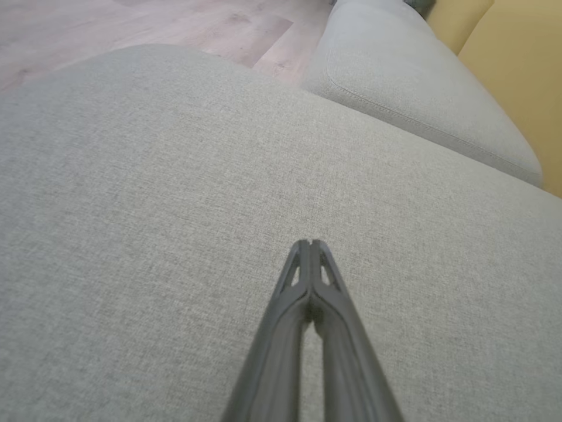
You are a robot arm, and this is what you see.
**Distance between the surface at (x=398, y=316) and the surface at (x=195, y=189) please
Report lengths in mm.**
151

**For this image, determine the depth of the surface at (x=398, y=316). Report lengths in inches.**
6.4

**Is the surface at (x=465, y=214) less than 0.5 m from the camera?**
yes

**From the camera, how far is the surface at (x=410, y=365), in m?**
0.146

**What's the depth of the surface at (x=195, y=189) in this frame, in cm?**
19.4

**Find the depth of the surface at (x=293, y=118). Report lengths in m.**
0.296

